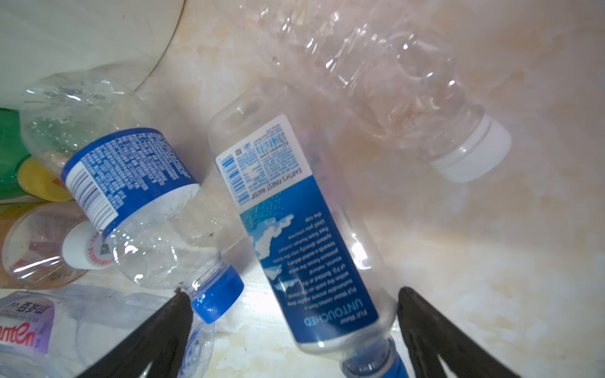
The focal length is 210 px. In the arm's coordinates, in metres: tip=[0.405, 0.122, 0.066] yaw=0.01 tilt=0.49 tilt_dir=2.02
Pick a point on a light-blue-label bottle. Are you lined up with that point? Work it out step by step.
Light-blue-label bottle: at (304, 228)
Going straight down, the gripper lands at: (291, 300)
Error right in the image ≈ 0.006 m
Error up in the image ≈ 0.030 m
Image right, in the arm's axes = (cos(yaw), sin(yaw)) = (cos(0.01), sin(0.01)) = (1.000, 0.010)
Image up, in the arm's axes = (-sin(yaw), cos(yaw)) = (-0.010, 1.000)
Move = error right × image right + error up × image up = 0.006 × (1.000, 0.010) + 0.030 × (-0.010, 1.000) = (0.006, 0.030) m
Goal = tip + move = (0.405, 0.122) + (0.006, 0.030) = (0.411, 0.152) m
Length of the move = √(0.006² + 0.030²) = 0.031 m
Lined up (within 0.02 m)? 0.031 ≥ 0.02, so no
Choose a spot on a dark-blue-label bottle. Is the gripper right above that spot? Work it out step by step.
Dark-blue-label bottle: at (131, 176)
Going straight down, the gripper lands at: (291, 300)
Error right in the image ≈ -0.086 m
Error up in the image ≈ 0.051 m
Image right, in the arm's axes = (cos(yaw), sin(yaw)) = (cos(0.01), sin(0.01)) = (1.000, 0.010)
Image up, in the arm's axes = (-sin(yaw), cos(yaw)) = (-0.010, 1.000)
Move = error right × image right + error up × image up = -0.086 × (1.000, 0.010) + 0.051 × (-0.010, 1.000) = (-0.087, 0.050) m
Goal = tip + move = (0.405, 0.122) + (-0.087, 0.050) = (0.318, 0.172) m
Length of the move = √((-0.087)² + 0.050²) = 0.100 m
Lined up (within 0.02 m)? 0.100 ≥ 0.02, so no
